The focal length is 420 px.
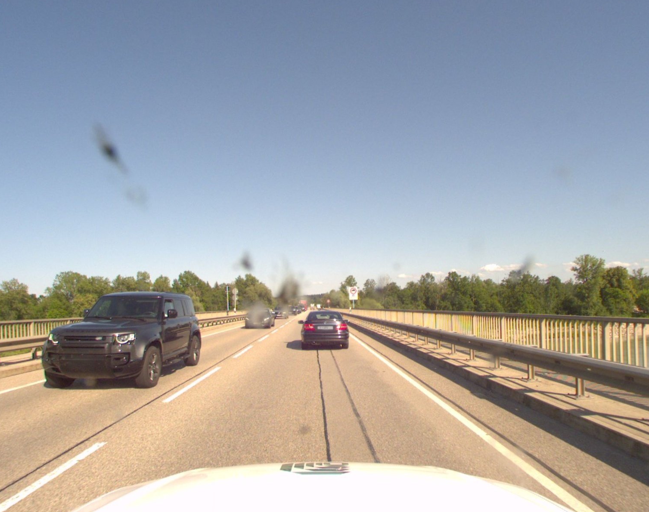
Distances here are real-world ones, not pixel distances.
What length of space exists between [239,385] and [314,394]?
1714mm

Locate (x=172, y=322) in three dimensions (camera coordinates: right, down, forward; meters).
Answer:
(-3.47, 1.49, 9.25)

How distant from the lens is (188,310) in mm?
10800

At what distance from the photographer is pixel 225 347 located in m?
15.3

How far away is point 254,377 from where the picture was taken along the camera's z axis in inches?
341

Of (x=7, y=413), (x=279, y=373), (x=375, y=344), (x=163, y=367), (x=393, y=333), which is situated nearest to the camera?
(x=7, y=413)

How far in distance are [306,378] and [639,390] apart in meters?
5.62

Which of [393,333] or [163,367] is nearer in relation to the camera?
[163,367]

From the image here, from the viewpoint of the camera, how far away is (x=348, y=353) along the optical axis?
42.7 feet

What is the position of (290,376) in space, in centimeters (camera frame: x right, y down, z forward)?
(-76, 261, 891)

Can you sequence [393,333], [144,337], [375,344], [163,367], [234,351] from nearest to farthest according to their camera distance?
[144,337], [163,367], [234,351], [375,344], [393,333]

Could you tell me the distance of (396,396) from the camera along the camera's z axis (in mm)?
6686

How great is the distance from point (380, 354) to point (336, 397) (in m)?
6.09

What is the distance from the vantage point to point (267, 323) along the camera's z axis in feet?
95.0

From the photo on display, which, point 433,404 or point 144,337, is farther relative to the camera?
point 144,337

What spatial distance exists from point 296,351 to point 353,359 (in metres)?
3.08

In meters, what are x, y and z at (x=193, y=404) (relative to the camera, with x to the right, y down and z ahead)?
(-2.10, 2.31, 6.32)

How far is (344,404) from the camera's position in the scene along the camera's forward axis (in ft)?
20.2

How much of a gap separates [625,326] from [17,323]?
1449cm

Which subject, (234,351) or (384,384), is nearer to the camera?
(384,384)

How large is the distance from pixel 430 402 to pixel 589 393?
2196mm

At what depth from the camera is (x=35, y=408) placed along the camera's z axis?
5950 millimetres

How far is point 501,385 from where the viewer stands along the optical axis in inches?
274
